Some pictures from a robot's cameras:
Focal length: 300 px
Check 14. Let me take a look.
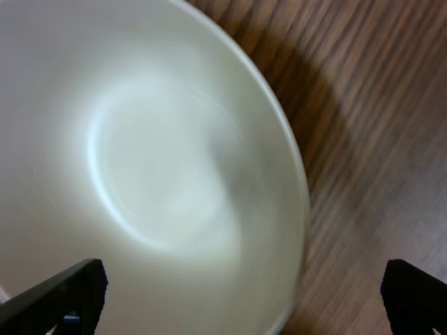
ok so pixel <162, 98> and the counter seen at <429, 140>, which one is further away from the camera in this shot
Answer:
Pixel <162, 98>.
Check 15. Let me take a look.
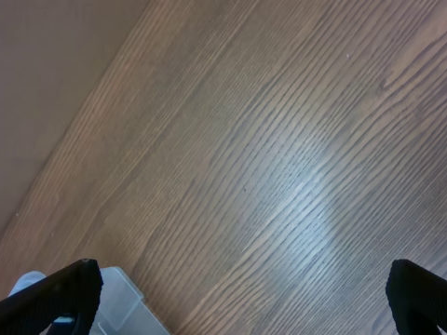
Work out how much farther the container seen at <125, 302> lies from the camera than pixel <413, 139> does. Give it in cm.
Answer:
Approximately 13.1 centimetres.
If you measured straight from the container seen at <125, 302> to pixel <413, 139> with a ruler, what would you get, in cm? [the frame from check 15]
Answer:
Around 44.9 centimetres, point to point.
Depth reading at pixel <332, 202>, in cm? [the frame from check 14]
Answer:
16.3 centimetres from the camera.
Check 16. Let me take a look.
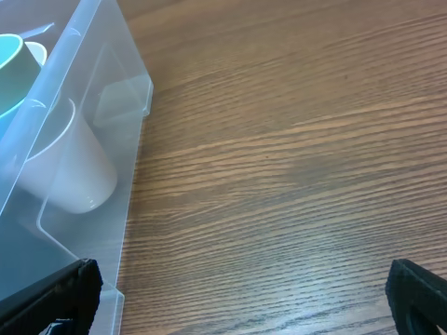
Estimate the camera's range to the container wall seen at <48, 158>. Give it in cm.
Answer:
Estimated at 17.2 centimetres.
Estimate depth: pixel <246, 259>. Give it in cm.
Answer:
It's about 21.5 centimetres away.
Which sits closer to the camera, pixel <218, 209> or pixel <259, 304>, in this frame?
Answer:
Looks like pixel <259, 304>.
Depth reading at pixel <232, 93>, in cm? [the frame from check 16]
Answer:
That's 33.4 centimetres.
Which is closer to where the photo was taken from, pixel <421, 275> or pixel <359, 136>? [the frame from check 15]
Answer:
Closer: pixel <421, 275>
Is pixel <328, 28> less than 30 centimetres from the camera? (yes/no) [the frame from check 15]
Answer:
No.
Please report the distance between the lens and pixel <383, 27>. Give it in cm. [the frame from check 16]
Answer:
I'd estimate 33.0 centimetres.
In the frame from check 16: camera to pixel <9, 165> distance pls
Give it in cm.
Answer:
Pixel <9, 165> sits about 14.3 centimetres away.
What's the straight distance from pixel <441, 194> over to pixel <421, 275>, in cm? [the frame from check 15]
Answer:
Just about 30.0 centimetres.
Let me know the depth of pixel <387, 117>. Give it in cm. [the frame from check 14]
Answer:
14.3 centimetres or so.
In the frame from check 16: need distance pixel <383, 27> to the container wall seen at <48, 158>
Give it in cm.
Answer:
About 35.5 centimetres, straight-line.
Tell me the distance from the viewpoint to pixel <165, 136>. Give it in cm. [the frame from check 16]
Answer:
Close to 32.1 centimetres.
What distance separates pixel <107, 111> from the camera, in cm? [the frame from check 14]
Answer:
Approximately 19.2 centimetres.
